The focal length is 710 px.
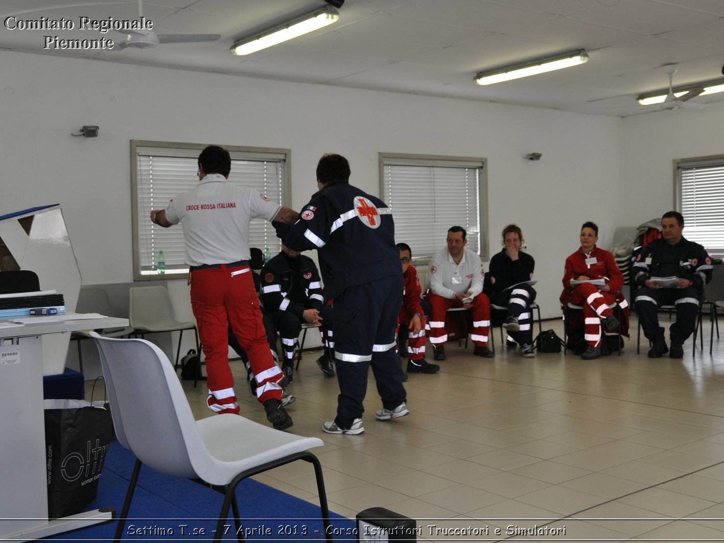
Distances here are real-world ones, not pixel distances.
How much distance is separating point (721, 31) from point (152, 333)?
5817mm

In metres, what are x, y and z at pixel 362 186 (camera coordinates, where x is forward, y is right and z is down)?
(8.26, 0.01, -0.99)

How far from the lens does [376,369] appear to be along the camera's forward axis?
4.37 meters

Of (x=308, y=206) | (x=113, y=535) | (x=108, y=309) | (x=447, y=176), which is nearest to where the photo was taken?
(x=113, y=535)

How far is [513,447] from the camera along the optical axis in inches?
156

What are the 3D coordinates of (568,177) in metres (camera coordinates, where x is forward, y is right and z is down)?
(10.30, 2.96, -1.35)

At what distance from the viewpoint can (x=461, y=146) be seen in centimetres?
917

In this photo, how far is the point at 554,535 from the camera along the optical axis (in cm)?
274

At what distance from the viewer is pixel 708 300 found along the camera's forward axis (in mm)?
7442

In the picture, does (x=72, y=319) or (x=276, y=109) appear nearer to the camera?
(x=72, y=319)

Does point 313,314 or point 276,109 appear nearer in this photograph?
point 313,314

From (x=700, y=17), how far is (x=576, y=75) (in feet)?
6.93

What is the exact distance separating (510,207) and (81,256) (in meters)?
5.60

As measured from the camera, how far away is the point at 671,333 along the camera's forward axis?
686cm

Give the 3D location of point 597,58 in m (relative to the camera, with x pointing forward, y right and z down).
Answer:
(7.30, 2.39, -2.17)

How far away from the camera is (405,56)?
693 centimetres

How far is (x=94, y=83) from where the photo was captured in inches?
255

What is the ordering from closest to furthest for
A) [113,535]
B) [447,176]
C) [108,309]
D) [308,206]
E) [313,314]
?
1. [113,535]
2. [308,206]
3. [313,314]
4. [108,309]
5. [447,176]

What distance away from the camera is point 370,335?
4107 millimetres

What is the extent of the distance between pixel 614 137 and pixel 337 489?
917 cm

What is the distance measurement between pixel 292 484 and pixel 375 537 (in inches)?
48.2

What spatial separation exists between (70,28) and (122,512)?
4.58 m
